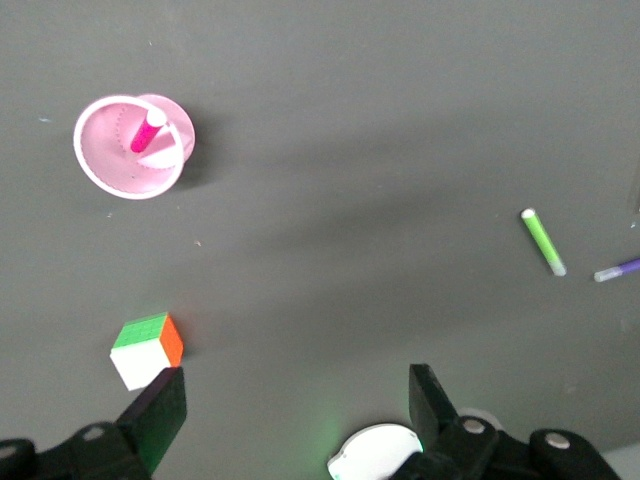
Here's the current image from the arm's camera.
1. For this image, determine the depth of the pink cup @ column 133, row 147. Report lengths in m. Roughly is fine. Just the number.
0.39
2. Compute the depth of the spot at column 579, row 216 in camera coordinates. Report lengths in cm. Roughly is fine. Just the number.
55
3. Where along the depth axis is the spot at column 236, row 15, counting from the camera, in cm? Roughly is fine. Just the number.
39
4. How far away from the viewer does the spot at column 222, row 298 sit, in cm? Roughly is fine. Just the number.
52
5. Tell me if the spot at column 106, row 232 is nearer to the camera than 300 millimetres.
No.
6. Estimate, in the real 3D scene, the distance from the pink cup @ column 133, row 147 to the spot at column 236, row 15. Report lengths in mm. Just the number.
171
